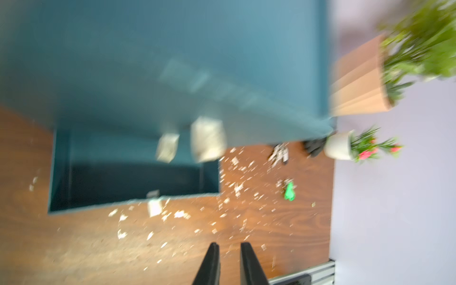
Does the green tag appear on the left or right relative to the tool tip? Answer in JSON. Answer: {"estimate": "right"}
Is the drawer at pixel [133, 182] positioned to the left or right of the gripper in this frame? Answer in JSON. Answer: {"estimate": "left"}
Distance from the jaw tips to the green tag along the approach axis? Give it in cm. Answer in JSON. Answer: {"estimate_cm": 31.6}
